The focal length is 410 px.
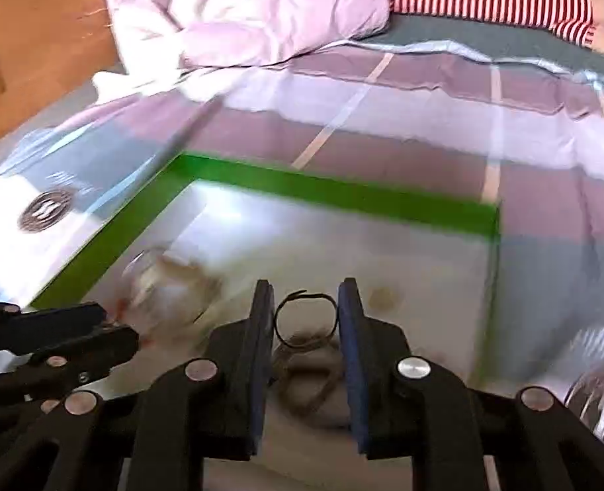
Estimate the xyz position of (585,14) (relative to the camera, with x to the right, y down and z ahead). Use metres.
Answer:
(0.671, -0.512, 0.664)

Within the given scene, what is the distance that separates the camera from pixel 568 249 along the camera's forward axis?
1.014ft

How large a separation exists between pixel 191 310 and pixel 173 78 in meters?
0.484

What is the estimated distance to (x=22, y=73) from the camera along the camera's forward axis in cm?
54.4

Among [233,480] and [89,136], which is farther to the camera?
[89,136]

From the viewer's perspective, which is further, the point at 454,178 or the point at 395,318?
the point at 454,178

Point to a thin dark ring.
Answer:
(305, 321)

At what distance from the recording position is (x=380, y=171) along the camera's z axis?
16.70 inches

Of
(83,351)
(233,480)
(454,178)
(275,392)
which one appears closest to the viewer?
(83,351)

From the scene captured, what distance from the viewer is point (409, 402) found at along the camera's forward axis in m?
0.074

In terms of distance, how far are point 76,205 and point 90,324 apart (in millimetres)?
311

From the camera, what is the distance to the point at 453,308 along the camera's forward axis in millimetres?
290

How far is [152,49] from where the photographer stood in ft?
1.977

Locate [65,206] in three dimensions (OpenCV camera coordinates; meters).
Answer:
(-0.287, -0.039, 0.435)

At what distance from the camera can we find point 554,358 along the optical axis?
23.9cm

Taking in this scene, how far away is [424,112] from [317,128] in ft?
0.485

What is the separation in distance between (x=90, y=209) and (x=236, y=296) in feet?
0.750

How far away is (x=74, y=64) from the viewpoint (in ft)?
2.096
